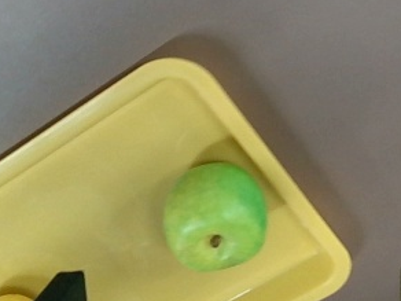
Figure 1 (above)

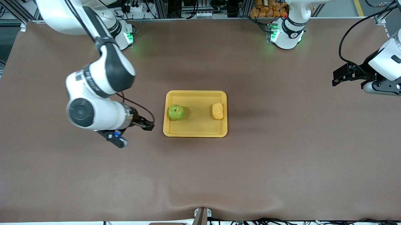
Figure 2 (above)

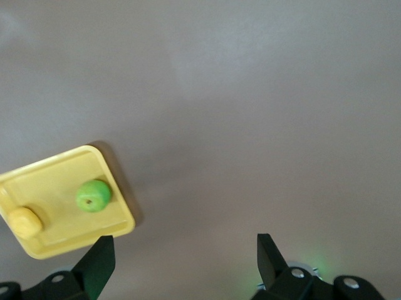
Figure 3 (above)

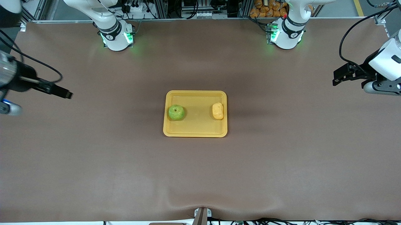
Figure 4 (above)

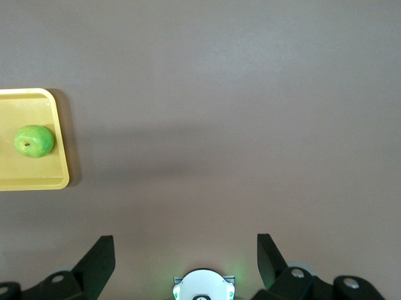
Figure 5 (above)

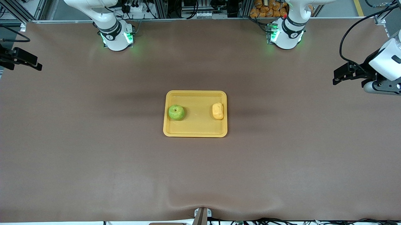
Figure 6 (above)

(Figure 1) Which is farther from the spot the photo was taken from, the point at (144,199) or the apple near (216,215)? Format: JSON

{"value": "point at (144,199)"}

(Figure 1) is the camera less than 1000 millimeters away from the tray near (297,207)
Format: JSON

{"value": true}

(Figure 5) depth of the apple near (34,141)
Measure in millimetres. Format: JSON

{"value_mm": 575}

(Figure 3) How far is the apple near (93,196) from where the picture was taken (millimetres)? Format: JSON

{"value_mm": 590}

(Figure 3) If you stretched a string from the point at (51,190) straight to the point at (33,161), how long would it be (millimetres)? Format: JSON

{"value_mm": 89}

